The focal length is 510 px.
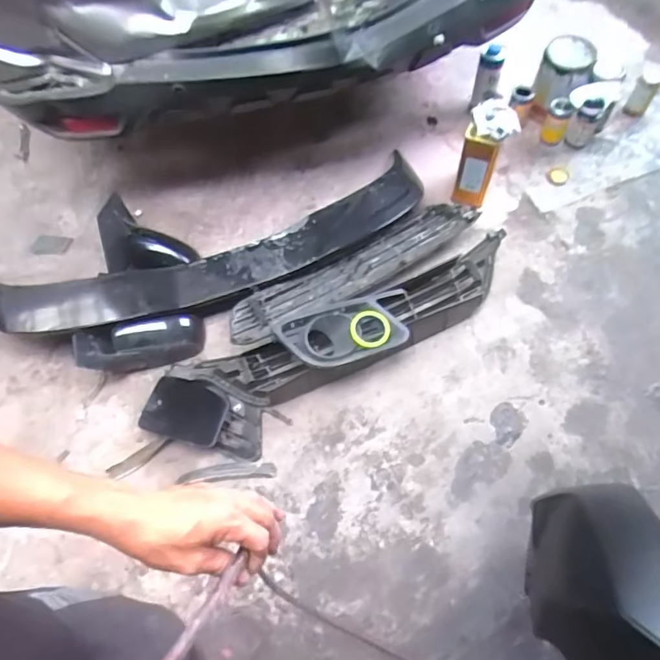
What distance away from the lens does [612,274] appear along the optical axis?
146.7cm

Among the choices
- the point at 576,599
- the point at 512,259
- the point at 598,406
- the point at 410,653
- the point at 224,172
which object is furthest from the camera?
the point at 224,172

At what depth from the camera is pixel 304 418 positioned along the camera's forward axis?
1.29 m

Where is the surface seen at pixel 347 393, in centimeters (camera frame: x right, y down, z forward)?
(4.6, 16.4, 132.2)

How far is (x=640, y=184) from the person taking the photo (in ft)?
5.17

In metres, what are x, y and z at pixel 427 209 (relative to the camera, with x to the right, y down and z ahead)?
(0.284, -0.351, 1.482)

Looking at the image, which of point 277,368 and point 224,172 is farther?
point 224,172

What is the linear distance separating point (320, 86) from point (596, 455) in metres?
1.15

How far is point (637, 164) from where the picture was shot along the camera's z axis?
162.0 cm

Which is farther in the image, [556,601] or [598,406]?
[598,406]

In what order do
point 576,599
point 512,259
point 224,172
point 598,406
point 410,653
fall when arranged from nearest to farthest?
point 576,599, point 410,653, point 598,406, point 512,259, point 224,172

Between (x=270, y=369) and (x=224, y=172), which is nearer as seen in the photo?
(x=270, y=369)

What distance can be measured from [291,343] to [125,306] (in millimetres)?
508

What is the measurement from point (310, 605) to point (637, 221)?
139.0 centimetres

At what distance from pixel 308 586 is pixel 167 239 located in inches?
38.37

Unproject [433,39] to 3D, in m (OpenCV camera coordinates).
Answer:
(0.262, -0.739, 1.293)

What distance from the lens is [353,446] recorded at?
50.21 inches

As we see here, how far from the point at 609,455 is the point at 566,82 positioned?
112.3 cm

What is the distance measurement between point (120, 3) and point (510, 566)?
1.54 m

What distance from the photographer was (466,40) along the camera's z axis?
4.492ft

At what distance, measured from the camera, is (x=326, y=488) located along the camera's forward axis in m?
1.23

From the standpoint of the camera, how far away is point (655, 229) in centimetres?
150.5

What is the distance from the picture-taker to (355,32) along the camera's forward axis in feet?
3.98
